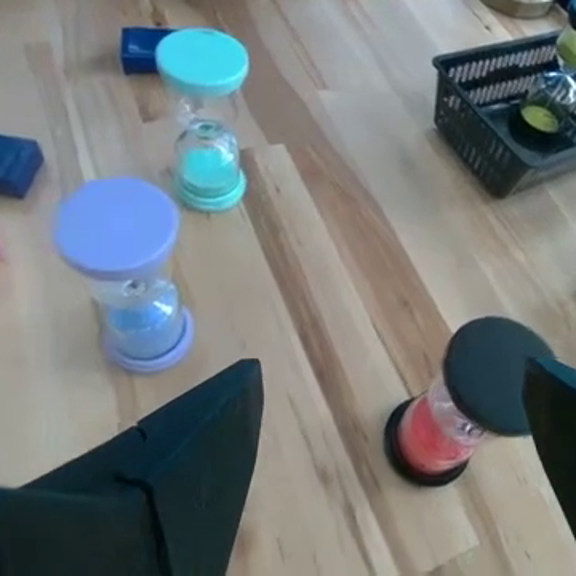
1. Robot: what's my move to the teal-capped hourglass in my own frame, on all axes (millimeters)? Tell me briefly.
Estimate: 88 mm left, 74 mm up and 183 mm forward.
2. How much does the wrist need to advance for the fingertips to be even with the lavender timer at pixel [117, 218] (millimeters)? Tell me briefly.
Still 96 mm.
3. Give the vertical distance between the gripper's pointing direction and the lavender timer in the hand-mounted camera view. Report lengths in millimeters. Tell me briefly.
Roughly 11 mm up.
